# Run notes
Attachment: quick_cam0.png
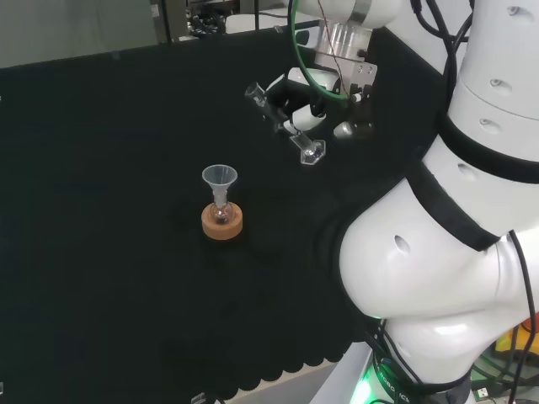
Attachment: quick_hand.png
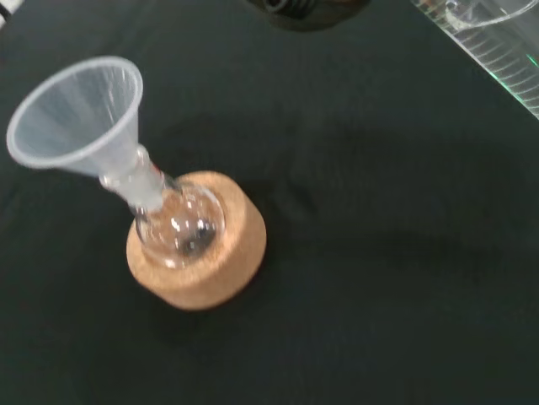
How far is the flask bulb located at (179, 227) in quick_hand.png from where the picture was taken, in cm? 28.1 centimeters
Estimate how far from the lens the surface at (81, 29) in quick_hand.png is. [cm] 55.5 centimeters
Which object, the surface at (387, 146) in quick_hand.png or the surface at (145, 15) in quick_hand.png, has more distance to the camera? the surface at (145, 15) in quick_hand.png
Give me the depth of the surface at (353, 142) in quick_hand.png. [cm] 32.5 centimeters
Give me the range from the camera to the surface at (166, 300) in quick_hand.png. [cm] 31.3 centimeters
